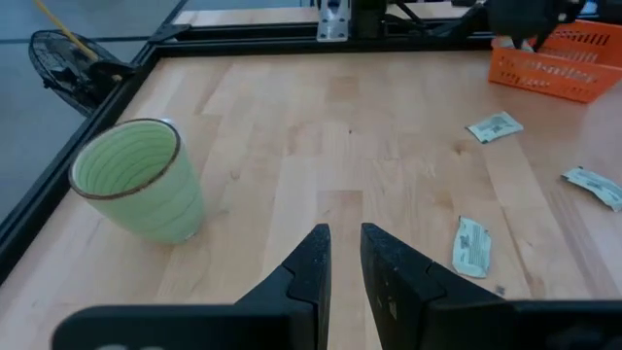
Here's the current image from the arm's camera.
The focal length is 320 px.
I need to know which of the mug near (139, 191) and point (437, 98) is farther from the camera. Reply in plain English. Checking the mug near (139, 191) against point (437, 98), the farther from the camera turns out to be point (437, 98).
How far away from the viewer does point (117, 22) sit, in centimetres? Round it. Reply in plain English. Point (117, 22) lies at roughly 276 cm from the camera.
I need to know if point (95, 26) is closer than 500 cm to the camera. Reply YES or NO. YES
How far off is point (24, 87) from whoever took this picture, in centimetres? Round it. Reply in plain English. The camera is separated from point (24, 87) by 216 cm.
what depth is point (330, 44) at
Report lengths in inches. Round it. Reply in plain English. From the viewpoint of this photo, point (330, 44) is 20 in away.
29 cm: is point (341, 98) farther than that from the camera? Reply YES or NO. YES
